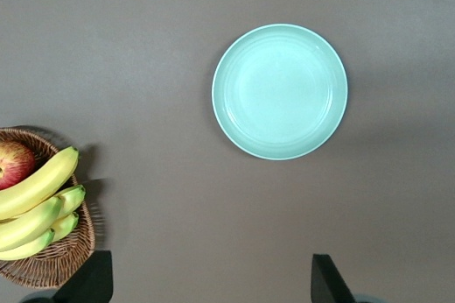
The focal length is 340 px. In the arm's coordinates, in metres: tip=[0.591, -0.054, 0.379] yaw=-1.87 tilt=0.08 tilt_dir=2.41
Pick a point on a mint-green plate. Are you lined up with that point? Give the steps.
Mint-green plate: at (280, 84)
Spot straight below the gripper: (235, 144)
Error right in the picture ~ 0.070 m
Error up in the picture ~ 0.093 m
Picture right, in the arm's axes = (cos(yaw), sin(yaw)) = (cos(-1.87), sin(-1.87)) = (-0.295, -0.956)
Picture up, in the arm's axes = (-sin(yaw), cos(yaw)) = (0.956, -0.295)
Move = error right * picture right + error up * picture up = 0.070 * (-0.295, -0.956) + 0.093 * (0.956, -0.295) = (0.068, -0.094) m
Goal = tip + move = (0.591, -0.054) + (0.068, -0.094) = (0.659, -0.148) m
Distance to move = sqrt(0.068**2 + (-0.094)**2) = 0.116 m
Lined up (within 0.02 m)? 0.116 >= 0.02, so no
